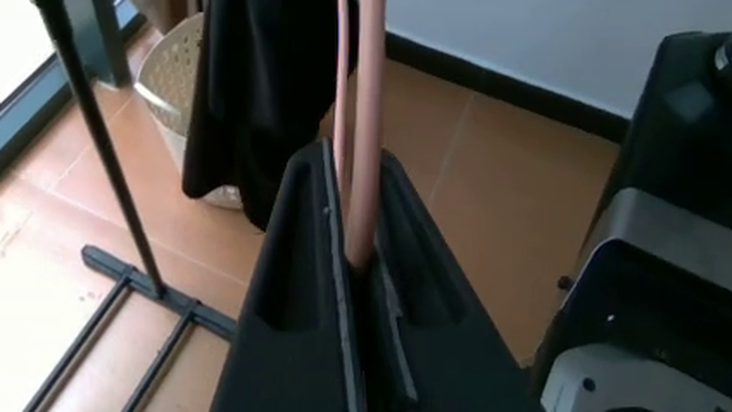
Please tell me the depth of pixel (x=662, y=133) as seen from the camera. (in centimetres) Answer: 46 cm
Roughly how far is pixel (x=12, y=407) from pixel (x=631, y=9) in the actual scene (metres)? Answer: 1.54 m
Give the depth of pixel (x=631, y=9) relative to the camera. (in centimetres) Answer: 130 cm
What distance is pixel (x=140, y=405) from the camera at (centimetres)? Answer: 105 cm
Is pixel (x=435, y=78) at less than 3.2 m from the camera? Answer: yes
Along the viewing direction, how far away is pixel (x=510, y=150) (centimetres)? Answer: 152 cm
